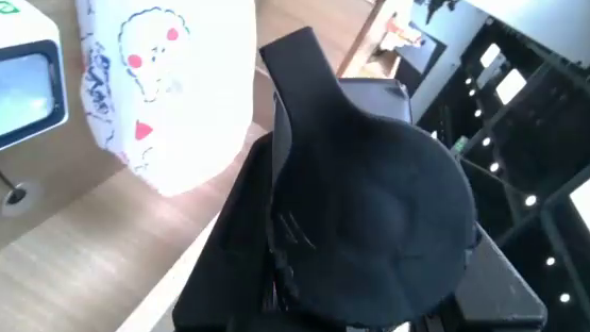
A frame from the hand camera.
Operator: Give me the depth of the scanner seen at (10,80). No need to be exact.
Robot: The camera is separated from the scanner seen at (10,80) by 288 mm.
Operator: The point at (335,4) is it farther from camera than the point at (144,165)?
Robot: yes
Operator: quick check: the point at (55,275) or the point at (197,143) closer to cam?
Robot: Between the point at (197,143) and the point at (55,275), the nearer to the camera turns out to be the point at (55,275).
Operator: depth from camera for the point at (31,197)
No need to be exact.
Robot: From where the picture was taken, the point at (31,197) is about 484 mm away.
Operator: Of the point at (189,132) and the point at (19,188), which has the smaller depth?
Robot: Comparing how far the point at (189,132) and the point at (19,188) are from the camera, the nearer is the point at (19,188).
Operator: What is the distance between the point at (144,165) and the scanner seen at (10,80), measured point to point? No need to be exact.
Robot: The actual distance between the point at (144,165) and the scanner seen at (10,80) is close to 230 mm.
Operator: Judging from the image, how far is the point at (31,197) from the point at (197,143)? No need to be exact.
Robot: A string stretched from the point at (31,197) to the point at (197,143) would measure 237 mm.
